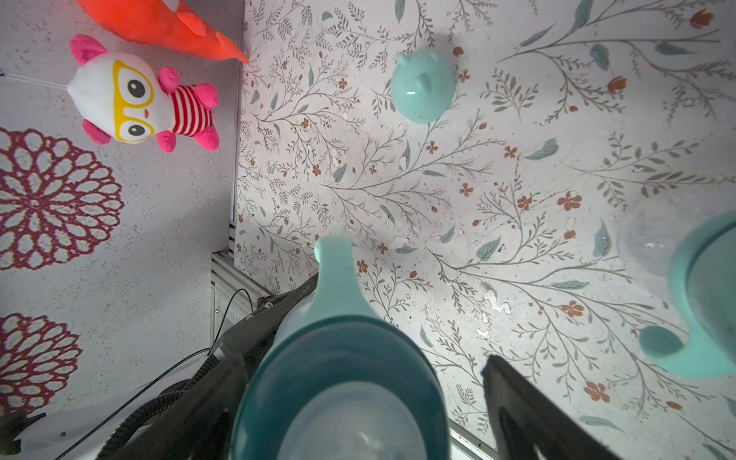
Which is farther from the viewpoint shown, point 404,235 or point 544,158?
point 404,235

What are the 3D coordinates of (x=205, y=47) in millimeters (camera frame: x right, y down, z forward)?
(-279, -290, 449)

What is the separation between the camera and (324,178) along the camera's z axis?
0.412 m

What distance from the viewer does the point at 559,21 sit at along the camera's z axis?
231 millimetres

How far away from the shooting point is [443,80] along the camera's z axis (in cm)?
26.4

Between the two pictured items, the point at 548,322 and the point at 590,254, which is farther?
the point at 548,322

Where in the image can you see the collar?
(339, 370)

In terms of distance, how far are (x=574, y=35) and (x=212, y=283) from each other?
78.7cm

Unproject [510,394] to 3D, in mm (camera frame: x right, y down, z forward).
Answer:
(47, 50, 82)

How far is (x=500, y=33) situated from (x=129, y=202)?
65.5 centimetres

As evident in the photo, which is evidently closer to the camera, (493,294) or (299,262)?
(493,294)

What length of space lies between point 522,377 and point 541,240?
0.703 feet

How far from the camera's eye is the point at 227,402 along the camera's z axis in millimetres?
87

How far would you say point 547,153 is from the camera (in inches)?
9.63

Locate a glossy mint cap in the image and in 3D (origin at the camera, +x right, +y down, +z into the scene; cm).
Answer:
(423, 86), at (5.8, -13.0, 25.8)

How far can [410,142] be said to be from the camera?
322 millimetres

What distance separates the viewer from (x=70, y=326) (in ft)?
1.561

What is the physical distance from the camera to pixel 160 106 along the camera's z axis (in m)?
0.410

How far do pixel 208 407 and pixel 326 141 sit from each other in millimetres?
367
